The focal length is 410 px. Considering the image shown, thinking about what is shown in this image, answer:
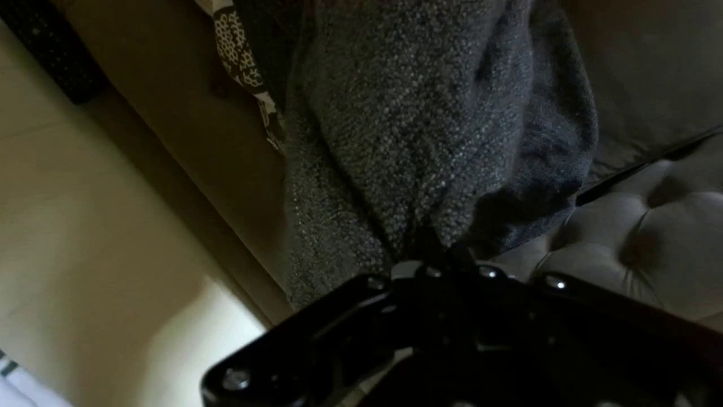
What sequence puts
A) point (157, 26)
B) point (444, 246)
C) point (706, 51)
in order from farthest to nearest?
point (706, 51) → point (157, 26) → point (444, 246)

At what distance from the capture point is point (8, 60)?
510mm

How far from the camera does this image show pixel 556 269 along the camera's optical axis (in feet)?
2.138

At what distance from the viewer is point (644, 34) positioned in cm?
64.2

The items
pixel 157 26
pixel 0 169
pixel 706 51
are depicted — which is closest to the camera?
pixel 0 169

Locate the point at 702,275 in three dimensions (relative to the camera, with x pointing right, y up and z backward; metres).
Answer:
(0.431, -0.088, -0.528)

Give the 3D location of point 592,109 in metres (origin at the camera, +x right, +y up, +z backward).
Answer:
(0.365, 0.156, -0.664)

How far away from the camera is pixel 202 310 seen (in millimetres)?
579

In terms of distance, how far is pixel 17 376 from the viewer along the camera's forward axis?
297mm

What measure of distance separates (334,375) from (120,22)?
56.9 cm

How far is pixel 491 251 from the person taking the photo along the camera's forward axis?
0.782 meters

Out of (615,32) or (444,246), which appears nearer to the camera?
(444,246)

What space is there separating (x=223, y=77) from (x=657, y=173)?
0.716m

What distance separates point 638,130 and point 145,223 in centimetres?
78.7

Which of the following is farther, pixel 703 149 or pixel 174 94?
pixel 703 149

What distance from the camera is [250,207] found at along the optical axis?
0.587 meters

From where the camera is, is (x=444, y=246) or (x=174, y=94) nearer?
(x=444, y=246)

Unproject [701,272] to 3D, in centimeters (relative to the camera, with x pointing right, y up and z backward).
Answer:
(43.0, -8.5, -53.0)

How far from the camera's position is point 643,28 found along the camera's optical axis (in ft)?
2.096

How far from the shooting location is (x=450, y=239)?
0.518ft

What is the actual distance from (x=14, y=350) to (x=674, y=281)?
744 millimetres

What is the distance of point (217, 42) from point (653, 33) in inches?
25.58
